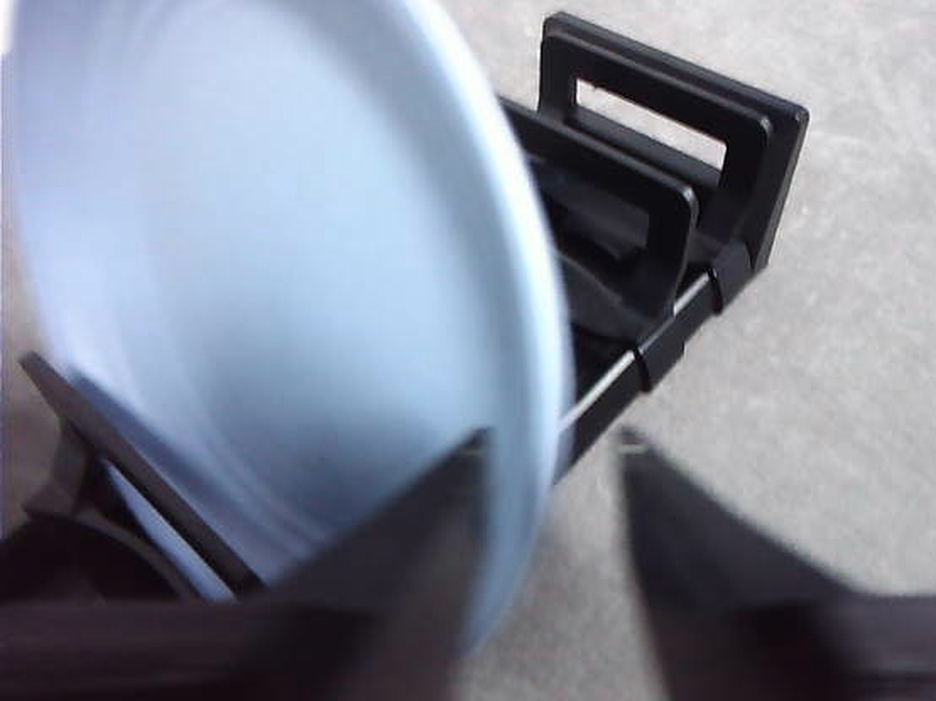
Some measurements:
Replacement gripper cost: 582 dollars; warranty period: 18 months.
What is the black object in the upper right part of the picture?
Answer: A black dish rack
Please estimate how far the blue plate at [271, 245] lies ahead of the gripper tips along its pointing axis.
Answer: about 2.5 inches
Where is the blue plate at [271, 245] left-right relative to the gripper fingers, and how far?
Answer: left: 2.7 inches
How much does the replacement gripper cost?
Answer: The replacement gripper costs 582 dollars.
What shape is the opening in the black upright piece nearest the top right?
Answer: Rectangular with rounded corners
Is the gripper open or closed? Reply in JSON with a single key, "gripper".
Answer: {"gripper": "open"}
